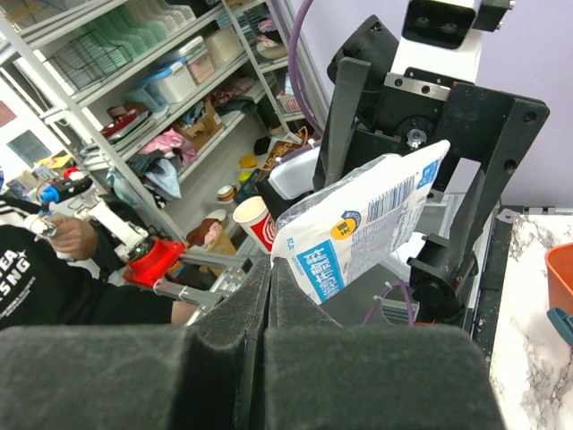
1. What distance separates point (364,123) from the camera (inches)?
11.0 inches
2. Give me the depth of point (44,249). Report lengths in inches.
41.2 inches
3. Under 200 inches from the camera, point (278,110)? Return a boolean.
True
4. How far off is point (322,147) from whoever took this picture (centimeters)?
27.2 centimeters
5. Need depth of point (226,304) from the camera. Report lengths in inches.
3.6 inches
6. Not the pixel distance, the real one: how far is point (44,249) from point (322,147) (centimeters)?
109.7 centimeters
